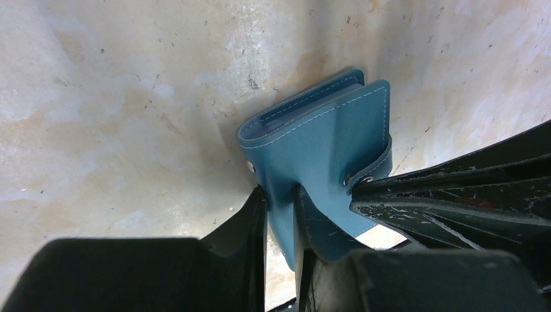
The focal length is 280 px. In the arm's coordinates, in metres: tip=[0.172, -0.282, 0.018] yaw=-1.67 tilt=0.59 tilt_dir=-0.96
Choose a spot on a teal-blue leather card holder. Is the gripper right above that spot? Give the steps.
Teal-blue leather card holder: pixel (316, 141)
Spot straight below the gripper: (280, 192)
Offset right in the image ≈ 0.015 m
Offset up in the image ≈ 0.032 m
Image right, in the arm's axes = (cos(yaw), sin(yaw)) = (cos(-1.67), sin(-1.67)) = (-0.099, -0.995)
Image up, in the arm's axes = (-sin(yaw), cos(yaw)) = (0.995, -0.099)
Move = offset right × image right + offset up × image up = 0.015 × (-0.099, -0.995) + 0.032 × (0.995, -0.099) = (0.030, -0.018) m
New position = tip + move = (0.172, -0.282) + (0.030, -0.018) = (0.202, -0.300) m
Length of the move = √(0.030² + (-0.018)²) = 0.035 m
Lined up (within 0.02 m)? 0.035 ≥ 0.02, so no
